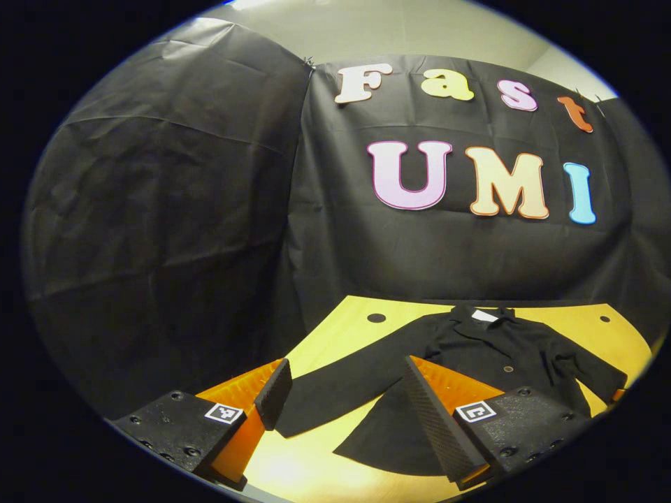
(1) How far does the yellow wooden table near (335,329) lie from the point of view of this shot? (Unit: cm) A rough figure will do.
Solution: 50
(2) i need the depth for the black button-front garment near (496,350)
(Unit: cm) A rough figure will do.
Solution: 31
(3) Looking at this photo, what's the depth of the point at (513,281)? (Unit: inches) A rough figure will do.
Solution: 24
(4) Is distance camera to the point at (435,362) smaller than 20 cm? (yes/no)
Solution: No
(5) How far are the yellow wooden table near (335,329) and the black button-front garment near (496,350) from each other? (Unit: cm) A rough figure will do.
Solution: 37
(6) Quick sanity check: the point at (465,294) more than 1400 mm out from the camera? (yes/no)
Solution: No
